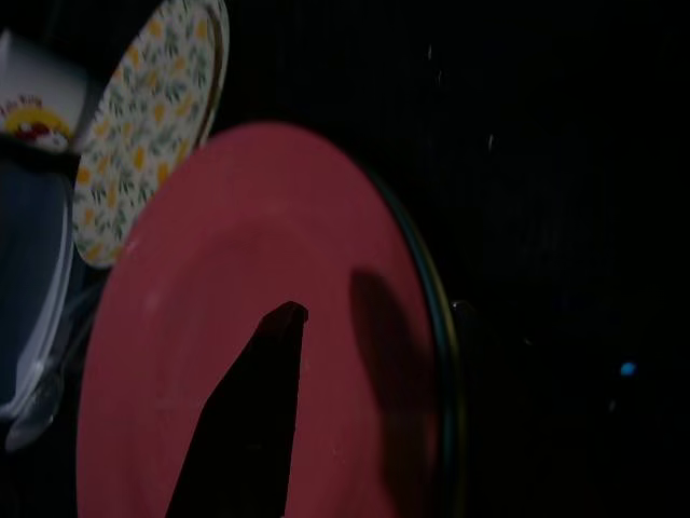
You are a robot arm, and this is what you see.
From the camera, how far is point <438, 309>?
A: 66 millimeters
B: 41 millimeters
C: 170 millimeters
D: 106 millimeters
Answer:
D: 106 millimeters
From the camera, how far is the pink plate at <216, 269>?
A: 122 millimeters
B: 200 millimeters
C: 74 millimeters
Answer:
B: 200 millimeters
From the camera, how far is point <385, 237>?
A: 125 millimeters
B: 253 millimeters
Answer:
A: 125 millimeters
From the camera, how far is point <439, 436>?
A: 205 millimeters
B: 93 millimeters
Answer:
B: 93 millimeters
From the camera, how far is point <162, 323>?
A: 447 millimeters
B: 218 millimeters
Answer:
B: 218 millimeters
From the camera, how far is point <298, 165>?
A: 160 millimeters
B: 86 millimeters
C: 299 millimeters
Answer:
A: 160 millimeters
Depth order question: does point <165, 183> come after point <16, 119> going away from the camera?
A: Yes
B: No
Answer:
B: No
Checking: how far is the pink plate at <216, 269> from point <162, 323>?
A: 98 millimeters
B: 47 millimeters
Answer:
B: 47 millimeters
